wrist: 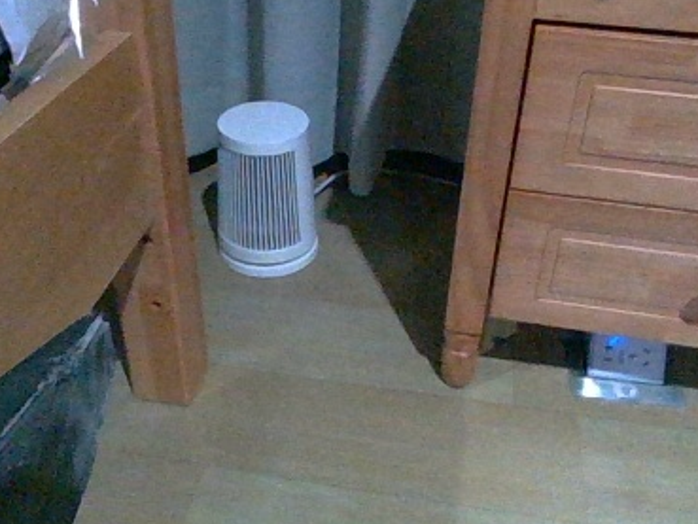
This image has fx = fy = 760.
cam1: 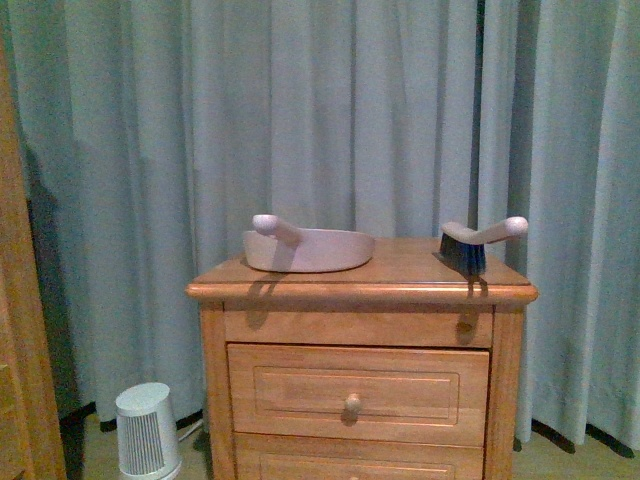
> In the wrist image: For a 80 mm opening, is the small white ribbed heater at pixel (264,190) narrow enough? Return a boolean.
false
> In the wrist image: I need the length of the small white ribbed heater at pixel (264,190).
around 218 mm
